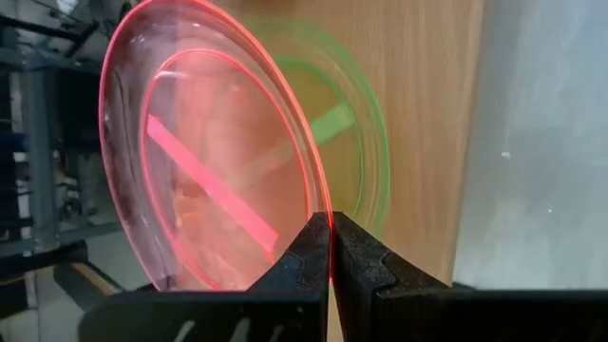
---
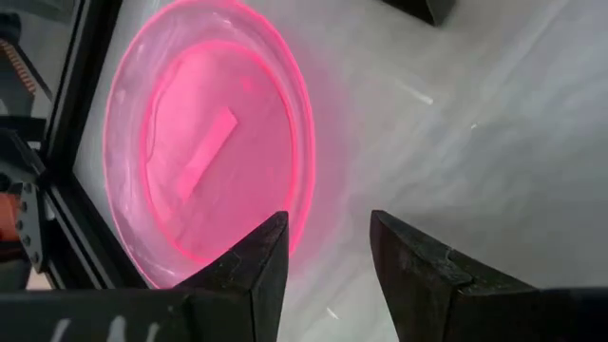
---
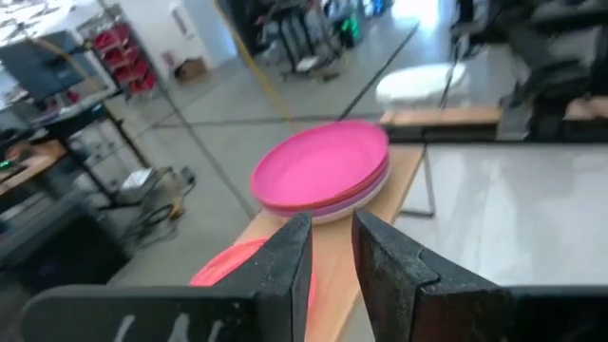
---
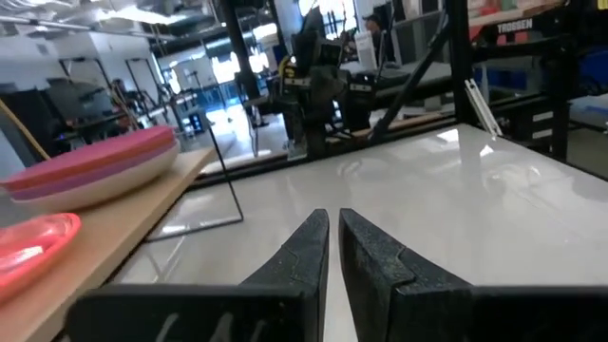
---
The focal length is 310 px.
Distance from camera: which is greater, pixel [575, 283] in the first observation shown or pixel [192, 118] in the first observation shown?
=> pixel [575, 283] in the first observation shown
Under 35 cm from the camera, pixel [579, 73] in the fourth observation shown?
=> no
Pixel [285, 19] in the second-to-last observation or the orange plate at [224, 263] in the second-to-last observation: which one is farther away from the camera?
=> pixel [285, 19] in the second-to-last observation
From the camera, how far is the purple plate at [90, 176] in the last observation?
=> approx. 31.9 cm
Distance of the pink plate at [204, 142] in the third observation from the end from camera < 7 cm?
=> no
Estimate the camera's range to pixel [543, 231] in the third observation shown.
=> approx. 44.7 cm
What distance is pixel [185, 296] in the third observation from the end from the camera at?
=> approx. 3.4 cm
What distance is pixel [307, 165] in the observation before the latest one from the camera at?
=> approx. 47.0 cm
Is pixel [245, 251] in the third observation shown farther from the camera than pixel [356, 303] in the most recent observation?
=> yes
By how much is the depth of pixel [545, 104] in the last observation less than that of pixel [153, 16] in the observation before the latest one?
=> 470.8 cm
